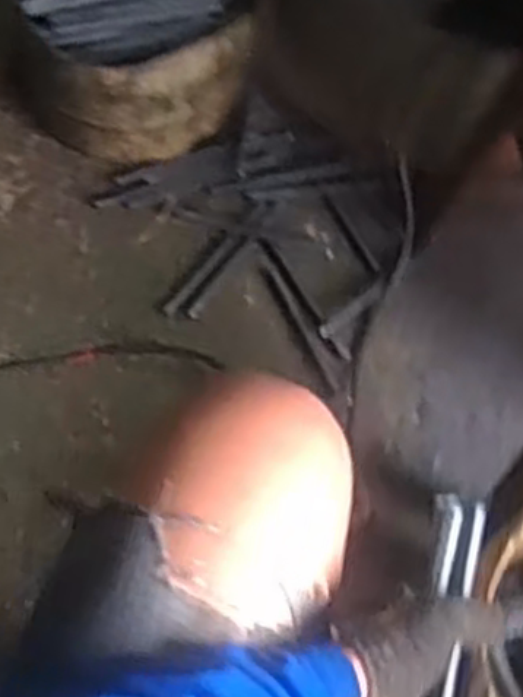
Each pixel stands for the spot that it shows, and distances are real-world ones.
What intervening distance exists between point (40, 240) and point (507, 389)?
571mm

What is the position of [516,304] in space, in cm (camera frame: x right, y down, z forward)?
(28.5, -4.4, 122.0)

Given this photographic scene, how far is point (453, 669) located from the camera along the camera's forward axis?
575 mm

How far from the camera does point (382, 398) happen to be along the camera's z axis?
3.793 feet

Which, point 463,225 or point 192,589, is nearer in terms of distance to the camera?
point 192,589

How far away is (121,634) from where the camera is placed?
481mm

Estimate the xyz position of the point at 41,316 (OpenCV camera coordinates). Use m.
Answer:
(-0.259, -0.038, 1.185)

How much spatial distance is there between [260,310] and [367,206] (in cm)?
17.2

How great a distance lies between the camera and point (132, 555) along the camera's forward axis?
1.664ft

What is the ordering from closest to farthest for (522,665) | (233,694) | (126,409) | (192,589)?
(233,694)
(192,589)
(522,665)
(126,409)

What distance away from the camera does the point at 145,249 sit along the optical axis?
48.15 inches

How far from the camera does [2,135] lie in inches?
49.76

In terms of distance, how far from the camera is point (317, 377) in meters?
1.159

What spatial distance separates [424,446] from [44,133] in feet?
1.939

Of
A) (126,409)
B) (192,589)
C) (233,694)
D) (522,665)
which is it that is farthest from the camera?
(126,409)

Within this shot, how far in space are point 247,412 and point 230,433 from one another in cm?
1.7

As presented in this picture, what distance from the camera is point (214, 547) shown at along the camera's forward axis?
1.673ft

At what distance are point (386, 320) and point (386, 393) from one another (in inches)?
3.53

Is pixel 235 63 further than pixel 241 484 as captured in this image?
Yes

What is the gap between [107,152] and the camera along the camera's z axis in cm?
124.6

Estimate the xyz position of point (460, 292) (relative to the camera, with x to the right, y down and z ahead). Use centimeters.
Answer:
(22.4, -5.8, 122.0)

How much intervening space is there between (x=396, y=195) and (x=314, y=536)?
74.2cm
